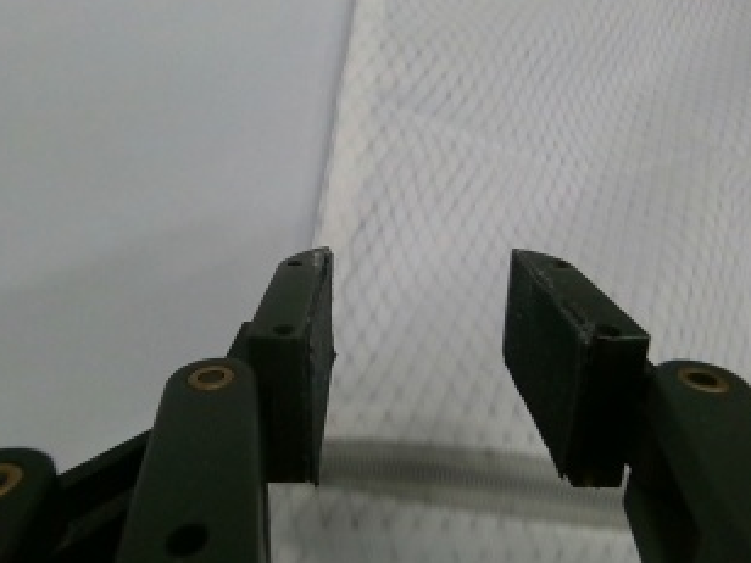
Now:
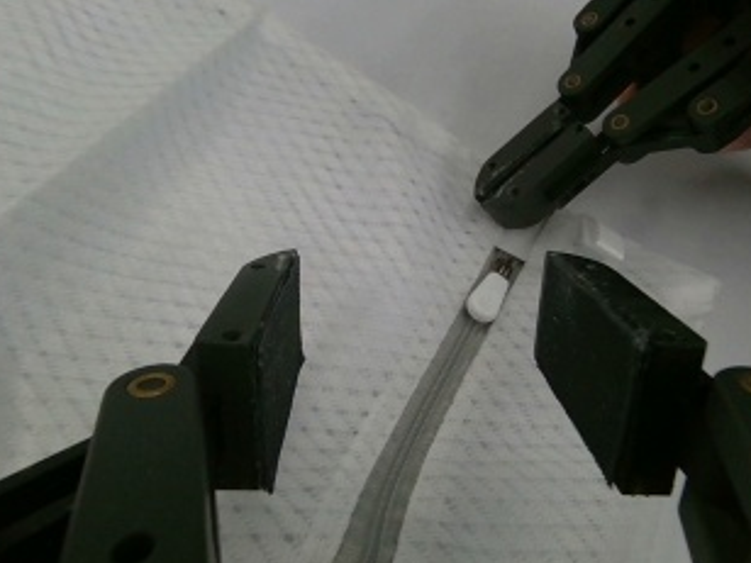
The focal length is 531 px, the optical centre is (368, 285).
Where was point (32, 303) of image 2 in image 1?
[646, 176]
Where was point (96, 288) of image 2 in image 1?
[674, 183]
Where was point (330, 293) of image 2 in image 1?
out of view
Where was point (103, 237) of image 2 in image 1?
[677, 155]
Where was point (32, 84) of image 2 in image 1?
[641, 45]
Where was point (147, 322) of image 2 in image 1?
[698, 216]
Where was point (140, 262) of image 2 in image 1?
[694, 178]
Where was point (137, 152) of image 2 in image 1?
[693, 111]
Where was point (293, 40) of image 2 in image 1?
out of view
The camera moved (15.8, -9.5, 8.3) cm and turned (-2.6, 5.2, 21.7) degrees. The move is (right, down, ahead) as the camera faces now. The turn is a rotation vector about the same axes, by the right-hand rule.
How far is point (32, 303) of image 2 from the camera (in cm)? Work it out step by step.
Same point in image 1: (646, 176)
Lens distortion: small
With the camera's turn undone = (646, 176) rotated by (2.6, -5.2, -21.7) degrees = (530, 71)
Parallax in x = 530 - 32 = 498 px
Pixels from centre = 530 - 368 = 162 px
Depth = (focal length * move right - pixels from centre * move ahead) / parallax = (531 * 15.8 - 162 * 8.3) / 498 = (8389.8 - 1344.6) / 498 = 7045.2 / 498 = 14.1 cm
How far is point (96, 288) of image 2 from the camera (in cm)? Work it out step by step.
Same point in image 1: (674, 183)
Lens distortion: small
With the camera's turn undone = (674, 183) rotated by (2.6, -5.2, -21.7) degrees = (557, 69)
Parallax in x = 557 - 96 = 461 px
Pixels from centre = 557 - 368 = 189 px
Depth = (focal length * move right - pixels from centre * move ahead) / parallax = (531 * 15.8 - 189 * 8.3) / 461 = (8389.8 - 1568.7) / 461 = 6821.1 / 461 = 14.8 cm
